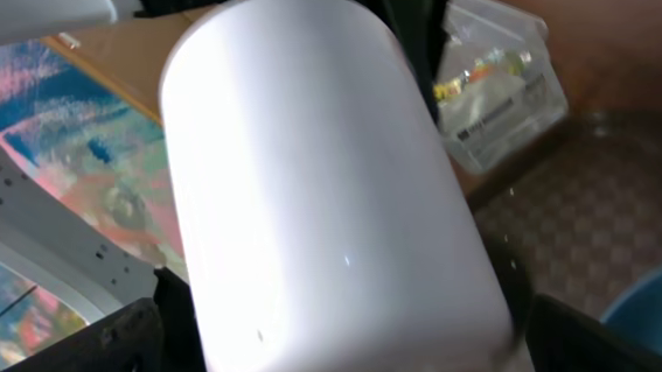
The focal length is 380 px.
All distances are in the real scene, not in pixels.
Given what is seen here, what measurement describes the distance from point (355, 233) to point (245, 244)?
2.2cm

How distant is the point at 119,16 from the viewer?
21.6 cm

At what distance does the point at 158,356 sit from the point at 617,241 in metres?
0.293

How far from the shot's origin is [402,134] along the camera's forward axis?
0.259 ft

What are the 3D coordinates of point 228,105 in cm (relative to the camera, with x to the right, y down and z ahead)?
(-2.3, -1.8, 8.4)

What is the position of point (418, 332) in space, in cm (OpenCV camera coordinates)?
(1.6, 2.6, 6.7)

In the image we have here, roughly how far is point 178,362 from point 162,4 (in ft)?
1.199

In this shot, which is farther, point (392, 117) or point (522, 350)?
point (522, 350)

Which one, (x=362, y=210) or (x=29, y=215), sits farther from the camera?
(x=29, y=215)

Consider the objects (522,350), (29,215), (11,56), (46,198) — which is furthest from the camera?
(11,56)

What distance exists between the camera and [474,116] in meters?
0.332

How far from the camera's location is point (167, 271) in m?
0.453

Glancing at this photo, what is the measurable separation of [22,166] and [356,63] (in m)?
1.119

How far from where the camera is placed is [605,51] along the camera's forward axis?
1.205ft

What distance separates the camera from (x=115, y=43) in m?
0.776

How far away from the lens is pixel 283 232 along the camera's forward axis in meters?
0.073

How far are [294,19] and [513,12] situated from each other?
331 millimetres

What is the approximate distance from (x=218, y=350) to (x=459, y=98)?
303 mm

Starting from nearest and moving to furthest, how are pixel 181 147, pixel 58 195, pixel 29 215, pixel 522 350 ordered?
pixel 181 147
pixel 522 350
pixel 29 215
pixel 58 195

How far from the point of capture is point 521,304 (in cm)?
27.8

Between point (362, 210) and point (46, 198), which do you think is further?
point (46, 198)

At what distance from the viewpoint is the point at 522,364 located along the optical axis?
9.96 inches

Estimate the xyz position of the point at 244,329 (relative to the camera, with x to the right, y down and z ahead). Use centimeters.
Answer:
(-1.6, 2.7, 7.1)
